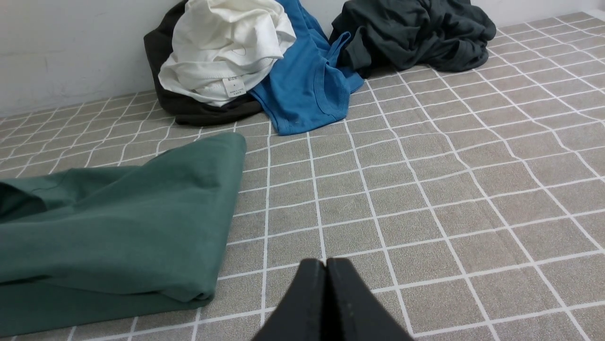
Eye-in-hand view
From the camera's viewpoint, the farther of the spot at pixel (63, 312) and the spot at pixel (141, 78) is the spot at pixel (141, 78).
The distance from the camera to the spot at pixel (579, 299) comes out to 27.3 centimetres.
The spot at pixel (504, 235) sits 32.9 centimetres from the camera.
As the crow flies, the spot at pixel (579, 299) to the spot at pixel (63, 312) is 35.9 centimetres.
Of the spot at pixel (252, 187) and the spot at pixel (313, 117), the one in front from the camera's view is the spot at pixel (252, 187).
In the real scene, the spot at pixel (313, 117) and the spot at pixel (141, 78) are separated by 38.1 centimetres, point to point.
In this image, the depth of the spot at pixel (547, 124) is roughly 44.8 centimetres.
